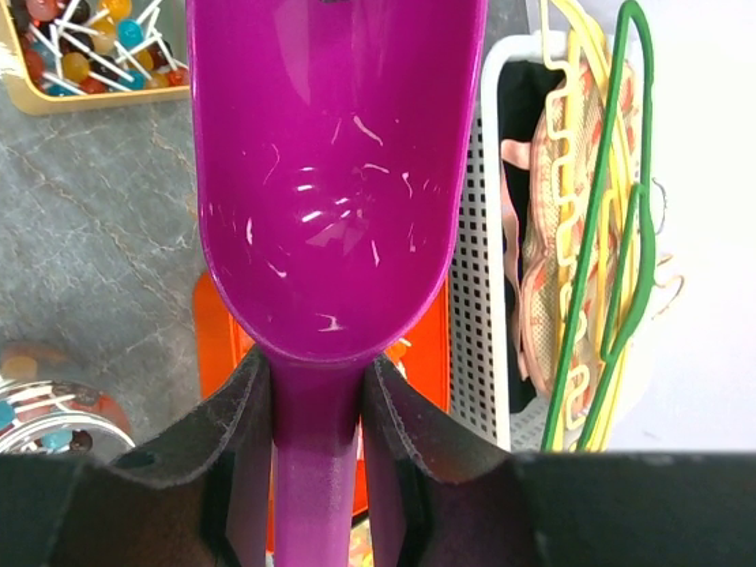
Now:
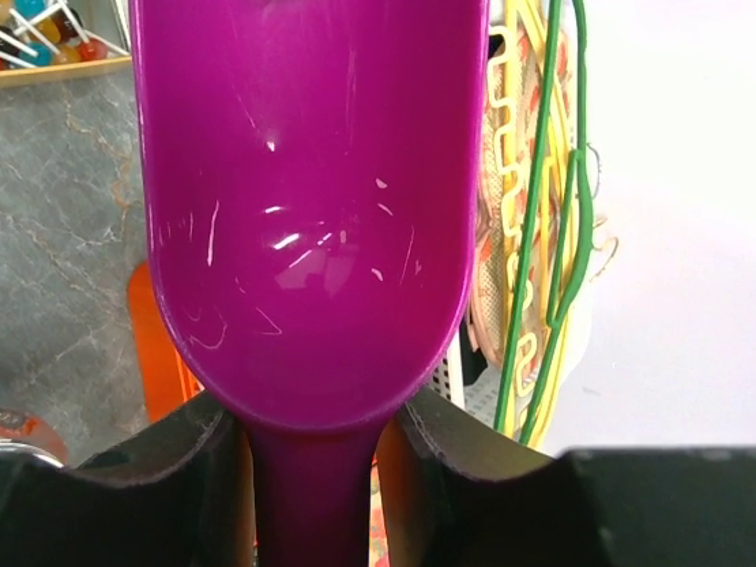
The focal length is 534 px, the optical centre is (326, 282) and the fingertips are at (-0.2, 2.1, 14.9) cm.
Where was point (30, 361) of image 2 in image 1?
[104, 351]
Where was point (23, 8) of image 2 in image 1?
[125, 41]
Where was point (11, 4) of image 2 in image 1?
[115, 37]
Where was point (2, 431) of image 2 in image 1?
[77, 406]
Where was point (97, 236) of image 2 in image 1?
[170, 242]
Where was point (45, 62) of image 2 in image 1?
[139, 86]
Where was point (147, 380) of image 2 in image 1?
[204, 379]
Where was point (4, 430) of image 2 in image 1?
[79, 405]
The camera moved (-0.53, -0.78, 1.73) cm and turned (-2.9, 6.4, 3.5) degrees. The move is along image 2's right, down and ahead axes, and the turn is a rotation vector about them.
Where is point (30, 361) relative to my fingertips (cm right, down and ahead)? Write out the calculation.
Same point in image 1: (104, 351)
Lens distortion: small
With the camera's turn undone = (104, 351) rotated by (2.9, -6.4, -3.5) degrees = (36, 343)
Disparity in y = 343 - 361 = -18 px
Pixels from centre = 343 - 282 = 61 px
Depth = (focal length * move down - pixels from centre * move ahead) / disparity = (534 * (-0.78) - 61 * 1.73) / (-18) = (-416.52 - 105.53) / (-18) = -522.05 / (-18) = 29.0 cm
Right of the camera ~ -16.2 cm
Down from the camera ~ 4.4 cm
From the fingertips = (right, down, depth) - fingertips = (-16.2, 4.4, 29.0) - (-0.2, 2.1, 14.9) = (-16.0, 2.3, 14.1) cm
Would the fingertips close on that exact spot? no
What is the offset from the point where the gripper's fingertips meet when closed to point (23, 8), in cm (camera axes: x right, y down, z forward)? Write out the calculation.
Same point in image 1: (125, 41)
Lens distortion: small
With the camera's turn undone = (125, 41) rotated by (2.9, -6.4, -3.5) degrees = (31, 10)
Disparity in x = 31 - 23 = 8 px, too small to triangulate
Depth ~ 25.5 cm
Right of the camera ~ -14.6 cm
Down from the camera ~ -13.2 cm
From the fingertips = (right, down, depth) - fingertips = (-14.6, -13.2, 25.5) - (-0.2, 2.1, 14.9) = (-14.4, -15.3, 10.6) cm
Would the fingertips close on that exact spot? no
